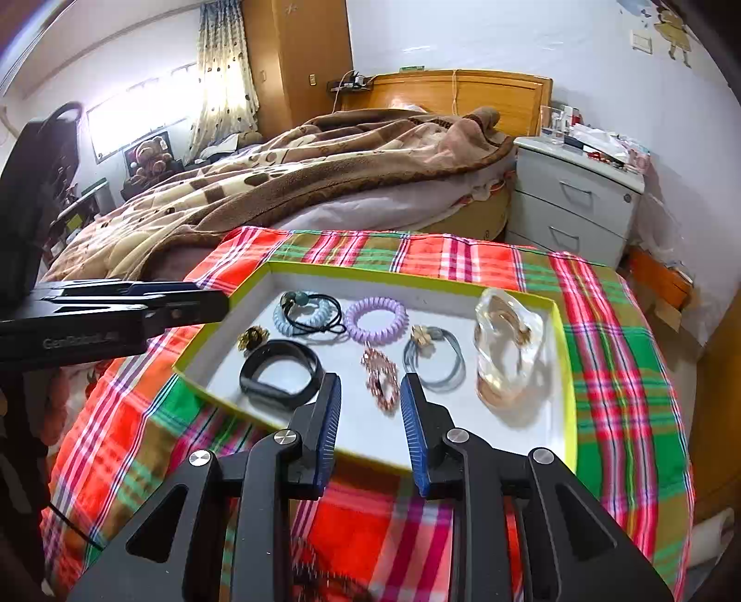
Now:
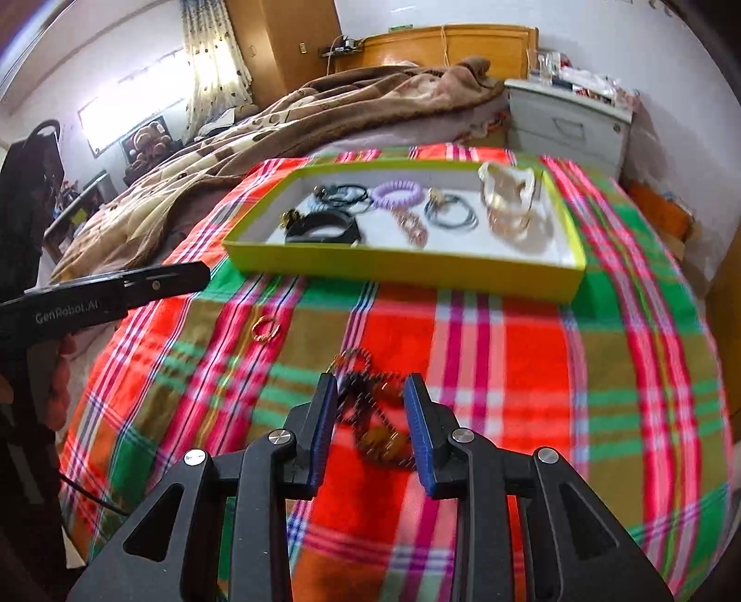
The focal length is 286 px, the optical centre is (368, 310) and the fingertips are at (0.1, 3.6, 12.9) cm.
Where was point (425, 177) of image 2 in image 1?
[412, 296]
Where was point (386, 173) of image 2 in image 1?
[367, 285]
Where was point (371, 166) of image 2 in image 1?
[350, 273]
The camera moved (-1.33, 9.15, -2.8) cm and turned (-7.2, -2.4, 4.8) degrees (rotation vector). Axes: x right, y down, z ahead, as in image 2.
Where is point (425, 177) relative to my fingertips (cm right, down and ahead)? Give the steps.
Match in image 1: (412, 296)
Lens distortion: too large to triangulate
Estimated depth ≈ 26.8 cm
Right of the camera ≈ 5.9 cm
Down from the camera ≈ -13.8 cm
Offset = (right, down, depth) − fingertips = (5.9, -13.8, 26.8) − (0.1, 3.6, 12.9) = (5.8, -17.4, 13.9) cm
Between the fingers? no
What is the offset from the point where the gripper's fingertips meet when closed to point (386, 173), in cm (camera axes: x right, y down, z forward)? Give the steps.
Match in image 1: (367, 285)
Lens distortion: too large to triangulate
Estimated depth ≈ 27.8 cm
Right of the camera ≈ 1.9 cm
Down from the camera ≈ -14.5 cm
Offset = (right, down, depth) − fingertips = (1.9, -14.5, 27.8) − (0.1, 3.6, 12.9) = (1.8, -18.1, 14.9) cm
Between the fingers? no
